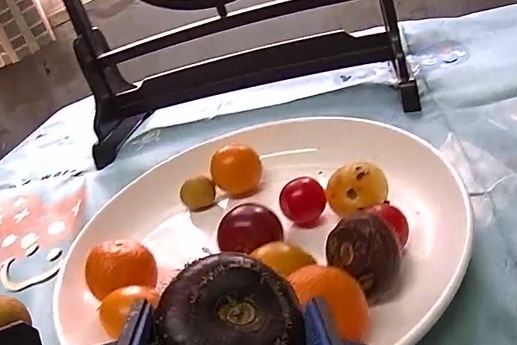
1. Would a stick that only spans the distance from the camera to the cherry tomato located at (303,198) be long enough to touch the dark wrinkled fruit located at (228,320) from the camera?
yes
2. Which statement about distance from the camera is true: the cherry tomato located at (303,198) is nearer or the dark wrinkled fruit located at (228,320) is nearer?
the dark wrinkled fruit is nearer
